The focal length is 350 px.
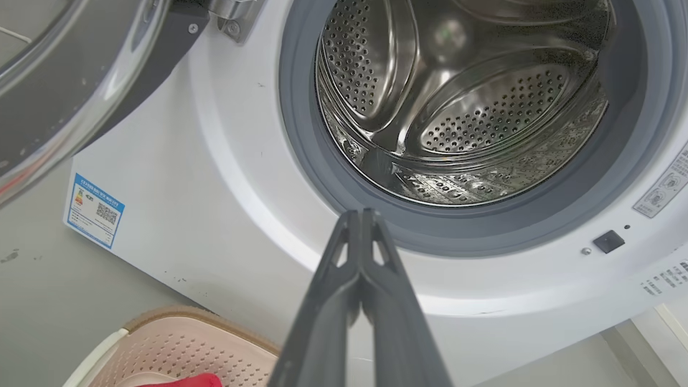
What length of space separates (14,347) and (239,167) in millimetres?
344

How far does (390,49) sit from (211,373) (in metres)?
0.59

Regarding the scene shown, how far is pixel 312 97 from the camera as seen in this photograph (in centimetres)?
35.0

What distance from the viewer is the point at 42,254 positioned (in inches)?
19.61

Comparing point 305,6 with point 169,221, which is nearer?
point 305,6

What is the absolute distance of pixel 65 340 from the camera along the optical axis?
45.0 centimetres

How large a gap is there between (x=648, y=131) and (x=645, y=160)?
30mm

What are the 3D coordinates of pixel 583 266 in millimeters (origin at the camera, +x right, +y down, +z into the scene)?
(260, 80, 365)

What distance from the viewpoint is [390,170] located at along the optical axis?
727 millimetres

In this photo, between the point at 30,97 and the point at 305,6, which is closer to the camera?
the point at 30,97

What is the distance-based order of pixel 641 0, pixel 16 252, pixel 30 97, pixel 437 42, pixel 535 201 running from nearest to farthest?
pixel 30 97 → pixel 641 0 → pixel 535 201 → pixel 16 252 → pixel 437 42

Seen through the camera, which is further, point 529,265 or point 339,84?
point 339,84

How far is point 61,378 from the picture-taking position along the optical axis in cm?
42.3

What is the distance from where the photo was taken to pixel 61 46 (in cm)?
17.2

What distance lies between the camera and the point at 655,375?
130.4 cm

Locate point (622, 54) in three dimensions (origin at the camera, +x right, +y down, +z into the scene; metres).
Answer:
(0.240, -0.120, 0.287)

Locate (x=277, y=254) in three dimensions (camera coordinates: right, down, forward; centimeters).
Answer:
(-8.1, 7.5, 43.8)

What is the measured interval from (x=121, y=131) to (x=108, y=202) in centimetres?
12.3

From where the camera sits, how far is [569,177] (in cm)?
35.6

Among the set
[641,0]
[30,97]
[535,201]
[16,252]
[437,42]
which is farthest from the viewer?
[437,42]

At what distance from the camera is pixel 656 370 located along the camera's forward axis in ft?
4.38

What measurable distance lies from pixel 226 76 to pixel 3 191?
0.22 meters

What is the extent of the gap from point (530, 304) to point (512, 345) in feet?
0.25
